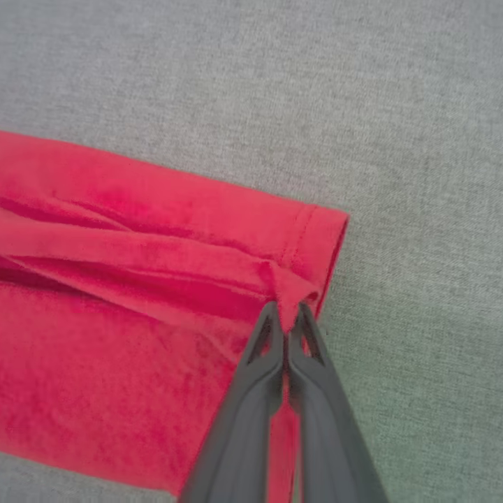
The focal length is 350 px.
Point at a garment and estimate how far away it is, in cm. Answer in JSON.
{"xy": [62, 271], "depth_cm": 13.4}
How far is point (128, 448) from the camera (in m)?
0.13
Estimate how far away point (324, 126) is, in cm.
16.6
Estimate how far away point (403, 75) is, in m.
0.17
